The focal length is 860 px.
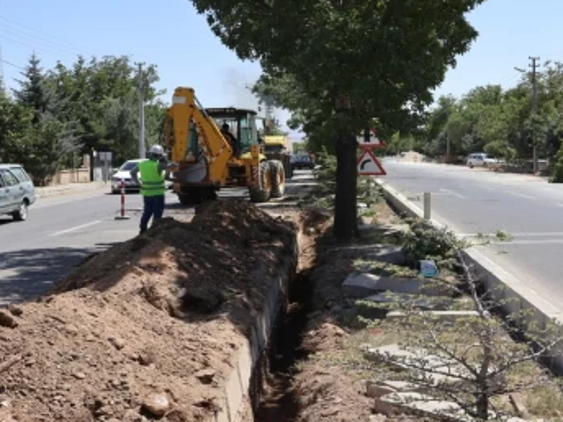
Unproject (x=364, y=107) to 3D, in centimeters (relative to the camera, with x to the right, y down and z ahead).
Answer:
(120, -151, 1238)

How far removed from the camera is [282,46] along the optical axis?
12366 mm

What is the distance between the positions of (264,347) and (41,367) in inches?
122

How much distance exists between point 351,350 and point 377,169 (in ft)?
27.4

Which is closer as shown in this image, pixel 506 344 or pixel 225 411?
pixel 506 344

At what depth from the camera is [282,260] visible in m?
11.7

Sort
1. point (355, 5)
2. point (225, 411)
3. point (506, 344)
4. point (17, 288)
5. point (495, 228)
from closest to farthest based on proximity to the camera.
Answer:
point (506, 344)
point (225, 411)
point (17, 288)
point (355, 5)
point (495, 228)

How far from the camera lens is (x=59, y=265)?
44.4 feet

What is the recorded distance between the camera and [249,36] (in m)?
12.6

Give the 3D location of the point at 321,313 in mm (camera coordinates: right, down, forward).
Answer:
(417, 1063, 8943)

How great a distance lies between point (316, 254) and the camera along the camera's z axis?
14.5 m

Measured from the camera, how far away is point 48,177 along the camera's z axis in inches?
1774

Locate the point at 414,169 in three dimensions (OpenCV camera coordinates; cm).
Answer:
(1149, -361, 7366)

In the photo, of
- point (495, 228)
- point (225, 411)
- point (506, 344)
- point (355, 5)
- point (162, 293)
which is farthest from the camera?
point (495, 228)

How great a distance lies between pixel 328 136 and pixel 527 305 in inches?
219

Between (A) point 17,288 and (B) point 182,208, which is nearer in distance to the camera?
(A) point 17,288

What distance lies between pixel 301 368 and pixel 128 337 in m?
1.70

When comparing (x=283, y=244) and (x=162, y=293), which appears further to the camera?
(x=283, y=244)

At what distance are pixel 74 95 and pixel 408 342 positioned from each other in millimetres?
56695

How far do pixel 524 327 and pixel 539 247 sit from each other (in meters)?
6.86

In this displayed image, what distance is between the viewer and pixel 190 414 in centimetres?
488

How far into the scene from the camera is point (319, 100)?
1379 cm

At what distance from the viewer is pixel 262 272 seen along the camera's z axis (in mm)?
9967
